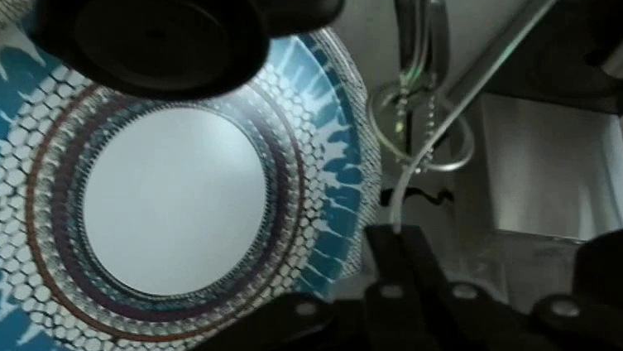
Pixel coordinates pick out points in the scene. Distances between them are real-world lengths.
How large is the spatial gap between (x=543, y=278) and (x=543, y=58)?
0.229 metres

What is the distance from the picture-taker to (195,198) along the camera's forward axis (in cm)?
53.9

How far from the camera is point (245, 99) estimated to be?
549 millimetres

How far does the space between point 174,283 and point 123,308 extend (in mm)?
49

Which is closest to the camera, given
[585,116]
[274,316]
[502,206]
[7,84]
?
[274,316]

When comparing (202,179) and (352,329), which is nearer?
(352,329)

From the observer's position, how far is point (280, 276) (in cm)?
59.6

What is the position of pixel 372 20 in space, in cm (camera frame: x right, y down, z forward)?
(5.8, -14.9, 59.1)

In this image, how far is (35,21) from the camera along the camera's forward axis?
0.331m

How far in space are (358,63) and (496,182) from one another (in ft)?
0.612

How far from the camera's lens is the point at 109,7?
318mm

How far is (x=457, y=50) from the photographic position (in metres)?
0.633

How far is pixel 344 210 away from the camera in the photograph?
625mm

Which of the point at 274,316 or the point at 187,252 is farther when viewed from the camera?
the point at 187,252

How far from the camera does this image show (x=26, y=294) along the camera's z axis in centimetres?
46.9

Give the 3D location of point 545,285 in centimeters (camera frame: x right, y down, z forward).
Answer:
(24.9, 11.8, 66.0)

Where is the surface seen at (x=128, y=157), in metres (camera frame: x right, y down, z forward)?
(-0.153, -0.015, 0.502)

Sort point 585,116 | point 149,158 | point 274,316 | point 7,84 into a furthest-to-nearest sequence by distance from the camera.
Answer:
1. point 585,116
2. point 149,158
3. point 7,84
4. point 274,316

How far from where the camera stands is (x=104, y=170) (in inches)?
19.37

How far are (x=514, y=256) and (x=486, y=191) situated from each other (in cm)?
7.2

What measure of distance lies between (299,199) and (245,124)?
9.5cm

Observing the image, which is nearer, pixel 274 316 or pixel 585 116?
pixel 274 316

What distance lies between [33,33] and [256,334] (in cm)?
29.6
